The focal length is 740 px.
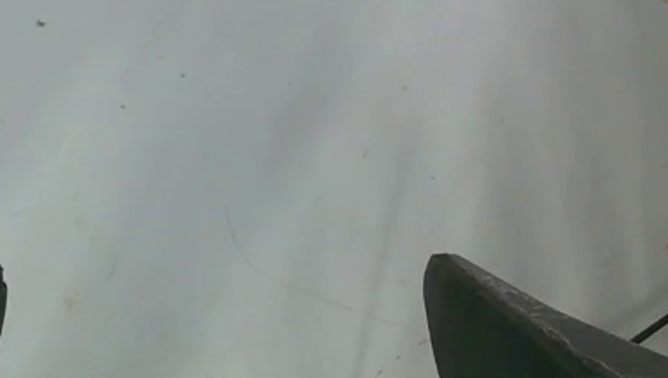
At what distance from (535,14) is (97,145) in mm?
374

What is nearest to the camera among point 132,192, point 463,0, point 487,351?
point 487,351

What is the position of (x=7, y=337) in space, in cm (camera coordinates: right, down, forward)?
(-16.9, 7.7, 36.4)

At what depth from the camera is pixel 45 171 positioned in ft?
1.344

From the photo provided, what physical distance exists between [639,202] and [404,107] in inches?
7.26

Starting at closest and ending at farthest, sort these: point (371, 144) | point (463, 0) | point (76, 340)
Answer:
point (76, 340) < point (371, 144) < point (463, 0)

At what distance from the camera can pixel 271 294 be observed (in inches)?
16.93

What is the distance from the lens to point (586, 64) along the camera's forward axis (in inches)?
24.22

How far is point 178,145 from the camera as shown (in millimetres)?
450

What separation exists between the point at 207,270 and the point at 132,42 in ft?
0.531

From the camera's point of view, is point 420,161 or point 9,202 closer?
point 9,202

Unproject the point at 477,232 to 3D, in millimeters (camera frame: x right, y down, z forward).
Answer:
(90, 28, 504)

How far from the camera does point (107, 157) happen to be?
42.8 centimetres

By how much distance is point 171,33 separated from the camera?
485 millimetres

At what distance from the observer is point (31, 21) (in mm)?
449

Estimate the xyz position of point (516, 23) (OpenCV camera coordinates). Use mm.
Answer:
(140, -130, 608)

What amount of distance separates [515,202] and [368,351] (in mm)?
159

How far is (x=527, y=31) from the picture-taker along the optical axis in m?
0.608

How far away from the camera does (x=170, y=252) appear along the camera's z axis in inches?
16.44

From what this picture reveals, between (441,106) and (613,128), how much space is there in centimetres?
14.3

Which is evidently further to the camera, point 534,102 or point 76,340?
point 534,102

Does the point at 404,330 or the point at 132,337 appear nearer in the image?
the point at 132,337

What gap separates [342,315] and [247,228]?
0.075 meters
